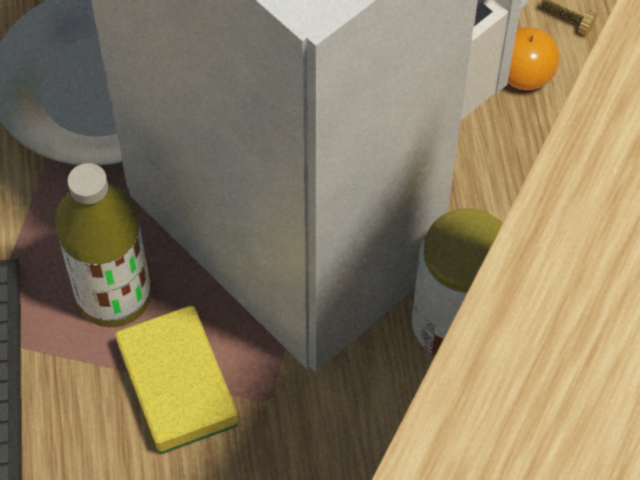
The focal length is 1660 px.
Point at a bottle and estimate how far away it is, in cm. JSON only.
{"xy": [103, 249], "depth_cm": 135.0}
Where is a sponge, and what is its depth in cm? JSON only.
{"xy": [176, 379], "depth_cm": 141.6}
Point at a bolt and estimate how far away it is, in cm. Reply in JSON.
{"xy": [572, 16], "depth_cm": 161.9}
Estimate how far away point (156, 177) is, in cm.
143.9
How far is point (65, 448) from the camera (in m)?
1.42
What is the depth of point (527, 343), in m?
0.80
